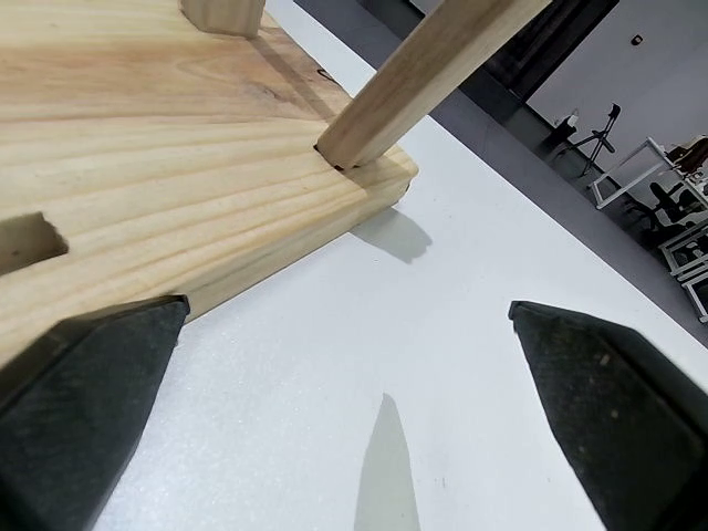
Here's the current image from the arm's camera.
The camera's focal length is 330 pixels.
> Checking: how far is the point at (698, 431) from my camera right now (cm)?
4.8
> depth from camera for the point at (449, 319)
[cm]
20.2
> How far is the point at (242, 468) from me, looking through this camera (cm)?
10.7
